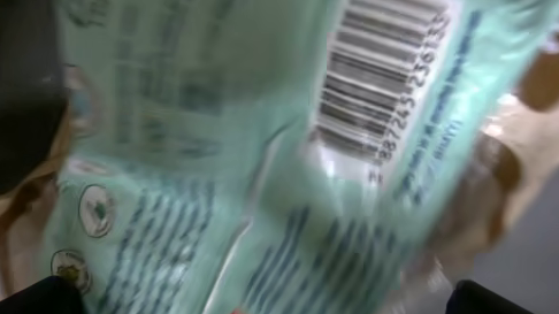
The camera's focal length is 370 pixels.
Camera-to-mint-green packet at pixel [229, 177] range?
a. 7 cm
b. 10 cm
a. 7 cm

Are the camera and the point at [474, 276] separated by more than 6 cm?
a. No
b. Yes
b. Yes

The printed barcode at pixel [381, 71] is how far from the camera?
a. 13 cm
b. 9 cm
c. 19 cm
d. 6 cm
d. 6 cm

